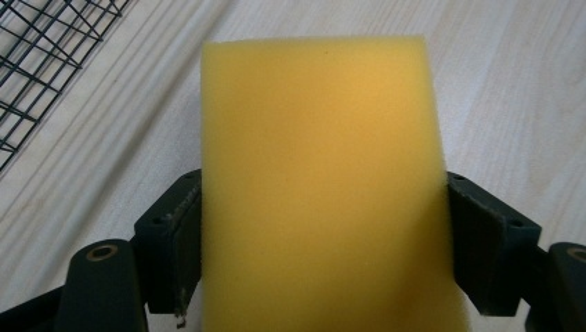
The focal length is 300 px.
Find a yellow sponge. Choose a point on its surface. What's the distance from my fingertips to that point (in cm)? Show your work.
Where the fingertips would meet: pixel (318, 186), depth ≈ 11.4 cm
Yellow sponge: pixel (321, 187), depth ≈ 7.8 cm
Forward = object depth - fingertip depth = 7.8 - 11.4 = -3.6 cm
Right of the fingertips ≈ -0.2 cm
Down from the fingertips ≈ -0.2 cm
Total distance = √(forward² + right² + down²) = √((-3.6)² + (-0.2)² + (-0.2)²) = 3.6 cm
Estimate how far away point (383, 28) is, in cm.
13.3
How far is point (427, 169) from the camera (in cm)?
8.2
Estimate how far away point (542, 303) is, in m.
0.062
